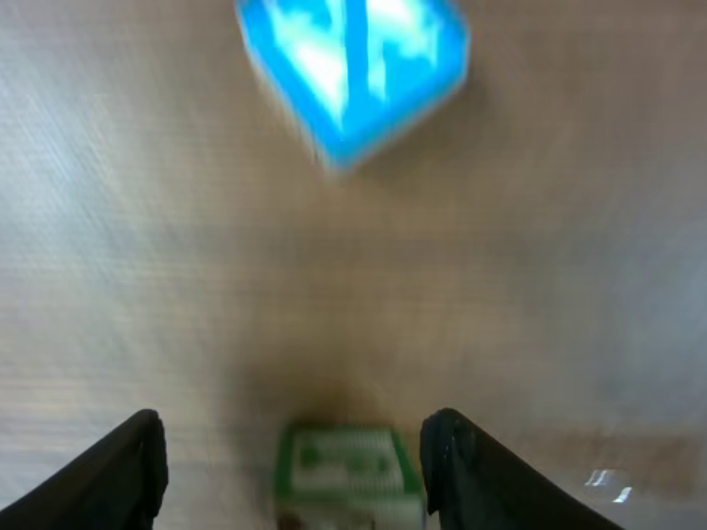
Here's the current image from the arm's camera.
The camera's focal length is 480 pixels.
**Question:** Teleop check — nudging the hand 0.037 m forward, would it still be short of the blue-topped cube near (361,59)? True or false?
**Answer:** false

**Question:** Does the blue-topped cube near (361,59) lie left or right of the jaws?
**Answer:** right

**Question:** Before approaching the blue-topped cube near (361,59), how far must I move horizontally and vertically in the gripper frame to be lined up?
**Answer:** 0.011 m right, then 0.068 m up

